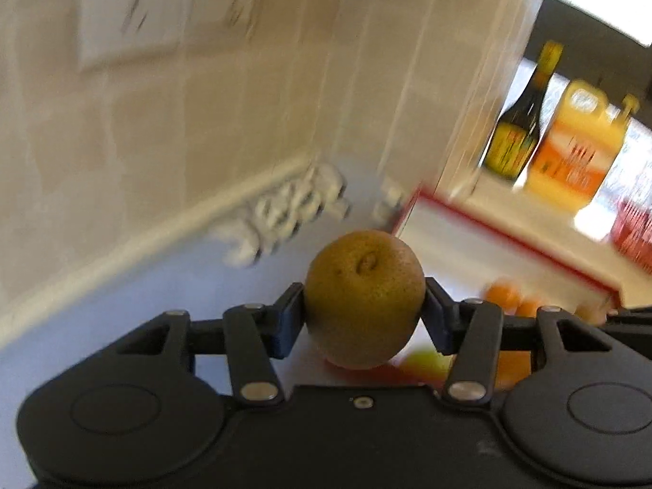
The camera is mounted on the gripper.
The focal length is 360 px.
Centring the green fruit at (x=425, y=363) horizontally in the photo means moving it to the left.
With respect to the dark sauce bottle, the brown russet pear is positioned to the left in the frame.
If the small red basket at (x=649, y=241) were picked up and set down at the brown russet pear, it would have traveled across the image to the left.
